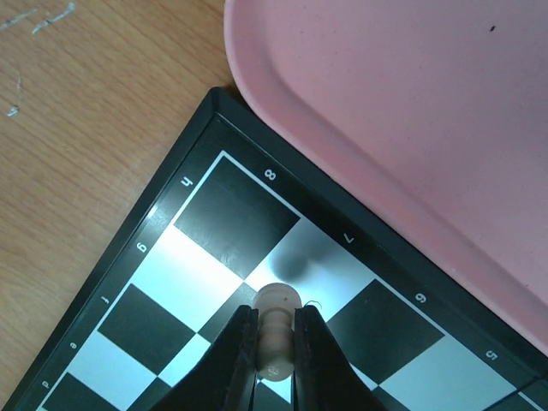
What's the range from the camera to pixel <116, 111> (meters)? 0.125 meters
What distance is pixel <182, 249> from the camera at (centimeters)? 11.9 centimeters
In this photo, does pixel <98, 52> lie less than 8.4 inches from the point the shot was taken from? yes
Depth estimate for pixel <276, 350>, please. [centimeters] 8.0 centimeters
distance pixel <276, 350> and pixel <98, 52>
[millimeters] 117 millimeters
